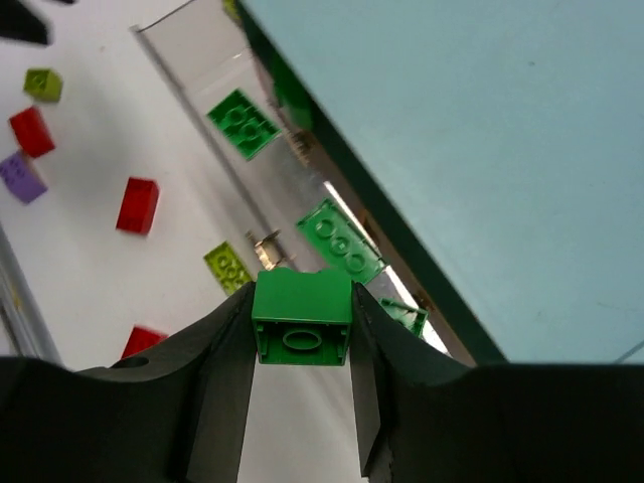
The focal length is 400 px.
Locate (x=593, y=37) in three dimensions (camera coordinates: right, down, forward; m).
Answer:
(0.153, -0.119, 0.221)

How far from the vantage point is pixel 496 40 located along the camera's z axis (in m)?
0.224

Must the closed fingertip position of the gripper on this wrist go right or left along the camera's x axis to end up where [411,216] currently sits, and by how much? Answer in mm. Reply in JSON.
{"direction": "right", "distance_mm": 53}

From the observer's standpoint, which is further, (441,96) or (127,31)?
(127,31)

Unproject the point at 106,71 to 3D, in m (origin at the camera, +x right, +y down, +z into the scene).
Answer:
(-0.278, -0.226, 0.501)

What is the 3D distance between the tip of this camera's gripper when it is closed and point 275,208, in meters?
0.316

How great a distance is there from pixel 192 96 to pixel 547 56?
40.2 cm

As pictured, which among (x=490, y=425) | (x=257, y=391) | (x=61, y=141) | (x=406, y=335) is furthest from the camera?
(x=61, y=141)

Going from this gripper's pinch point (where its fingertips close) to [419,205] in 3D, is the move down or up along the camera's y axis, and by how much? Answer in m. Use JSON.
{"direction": "up", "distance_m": 0.039}

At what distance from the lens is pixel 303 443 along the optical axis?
40.7cm

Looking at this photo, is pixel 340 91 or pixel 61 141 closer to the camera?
pixel 340 91

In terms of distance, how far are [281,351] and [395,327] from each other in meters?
0.056

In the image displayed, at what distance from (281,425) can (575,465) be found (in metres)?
0.423

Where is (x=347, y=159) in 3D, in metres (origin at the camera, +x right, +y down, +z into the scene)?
(0.018, -0.062, 0.280)

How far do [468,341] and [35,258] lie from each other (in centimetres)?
48.1

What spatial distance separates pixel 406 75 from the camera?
0.224 meters

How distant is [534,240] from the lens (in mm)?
203

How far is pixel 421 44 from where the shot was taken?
227 mm

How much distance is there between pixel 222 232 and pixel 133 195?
0.362ft

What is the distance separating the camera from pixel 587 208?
20.4cm

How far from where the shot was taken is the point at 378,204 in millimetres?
271

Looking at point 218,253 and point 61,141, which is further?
point 61,141

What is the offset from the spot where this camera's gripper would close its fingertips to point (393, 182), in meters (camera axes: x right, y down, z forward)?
(0.045, -0.052, 0.063)

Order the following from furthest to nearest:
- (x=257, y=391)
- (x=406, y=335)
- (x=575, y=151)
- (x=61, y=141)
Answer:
(x=61, y=141), (x=257, y=391), (x=575, y=151), (x=406, y=335)

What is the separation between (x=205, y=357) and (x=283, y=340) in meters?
0.055

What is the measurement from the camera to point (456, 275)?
0.663 ft

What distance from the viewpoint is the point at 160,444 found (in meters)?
0.060
